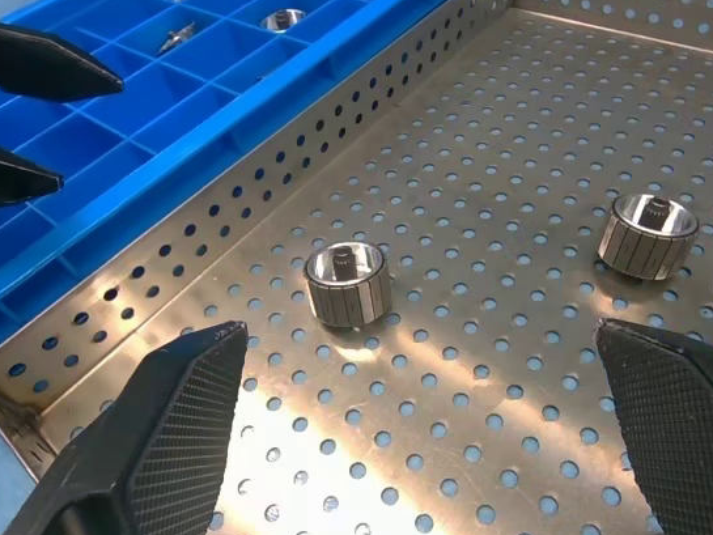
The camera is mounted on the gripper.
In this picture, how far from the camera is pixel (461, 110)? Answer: 35.2cm.
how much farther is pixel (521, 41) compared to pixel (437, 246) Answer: 11.5cm.
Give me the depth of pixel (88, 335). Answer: 24.4cm.
